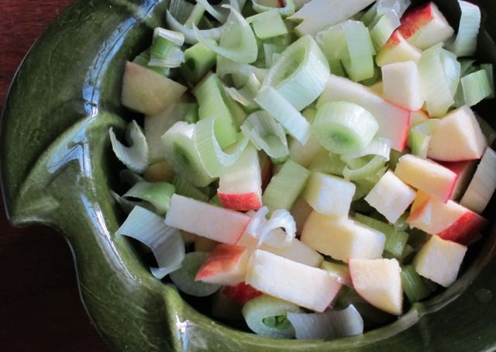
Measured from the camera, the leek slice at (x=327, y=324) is 39.3 centimeters away.
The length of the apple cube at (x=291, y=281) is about 3.4 centimeters.
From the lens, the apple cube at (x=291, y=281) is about 38.9 centimeters away.
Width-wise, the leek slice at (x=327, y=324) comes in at 1.0 centimeters.
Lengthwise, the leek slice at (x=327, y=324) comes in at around 2.6 centimeters.
